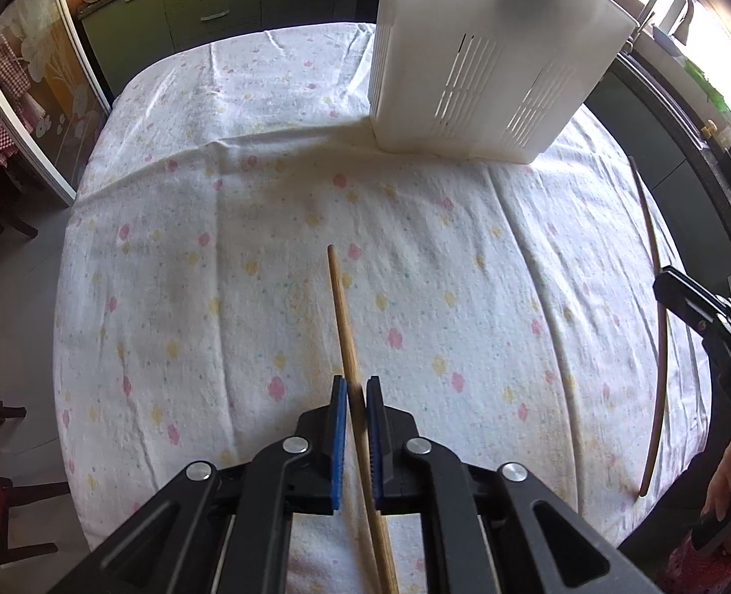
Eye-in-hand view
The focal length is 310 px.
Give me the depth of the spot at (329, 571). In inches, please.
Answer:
Approximately 4.0 inches
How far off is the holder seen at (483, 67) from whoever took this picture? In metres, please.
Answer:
Approximately 0.123 metres
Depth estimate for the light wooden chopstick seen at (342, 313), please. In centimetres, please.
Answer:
Approximately 13.8 centimetres
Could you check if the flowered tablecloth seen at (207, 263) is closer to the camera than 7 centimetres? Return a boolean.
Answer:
False
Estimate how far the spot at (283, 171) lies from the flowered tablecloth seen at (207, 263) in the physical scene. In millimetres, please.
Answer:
Approximately 73 millimetres
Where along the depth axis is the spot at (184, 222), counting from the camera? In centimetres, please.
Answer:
Approximately 15.5 centimetres
